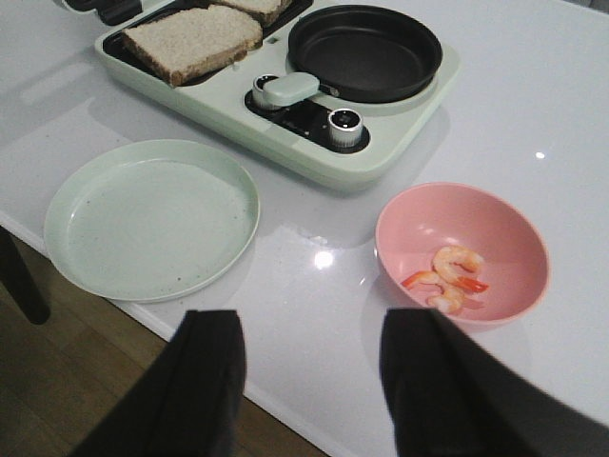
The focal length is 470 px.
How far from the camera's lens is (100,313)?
121.0cm

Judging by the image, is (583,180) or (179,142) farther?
(583,180)

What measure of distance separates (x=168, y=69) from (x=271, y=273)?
0.232m

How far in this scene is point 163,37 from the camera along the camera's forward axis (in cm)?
51.1

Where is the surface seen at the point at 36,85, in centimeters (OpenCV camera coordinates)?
(-31.6, -15.7, 56.3)

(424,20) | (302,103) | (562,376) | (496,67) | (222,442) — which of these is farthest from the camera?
(424,20)

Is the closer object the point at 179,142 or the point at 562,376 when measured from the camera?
the point at 562,376

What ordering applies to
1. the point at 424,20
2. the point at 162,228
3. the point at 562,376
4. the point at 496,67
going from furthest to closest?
the point at 424,20 → the point at 496,67 → the point at 162,228 → the point at 562,376

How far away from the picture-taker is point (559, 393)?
1.174 feet

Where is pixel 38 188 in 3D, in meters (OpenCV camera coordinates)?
(-0.258, -0.029, 0.464)

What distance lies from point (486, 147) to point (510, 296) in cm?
21.9

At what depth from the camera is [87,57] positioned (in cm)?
60.2

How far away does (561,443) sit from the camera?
0.064 m

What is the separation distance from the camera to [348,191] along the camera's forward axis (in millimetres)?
478

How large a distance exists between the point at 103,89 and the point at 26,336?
2.842 ft

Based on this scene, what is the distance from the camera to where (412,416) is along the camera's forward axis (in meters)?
0.084

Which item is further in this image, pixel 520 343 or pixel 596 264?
pixel 596 264

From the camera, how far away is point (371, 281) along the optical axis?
416mm

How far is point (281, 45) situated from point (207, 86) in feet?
0.358

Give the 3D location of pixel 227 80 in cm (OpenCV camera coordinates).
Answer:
(-7.7, -14.2, 48.8)

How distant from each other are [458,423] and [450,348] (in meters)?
0.017

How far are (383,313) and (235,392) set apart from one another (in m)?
0.308

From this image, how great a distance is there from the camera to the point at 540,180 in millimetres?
507
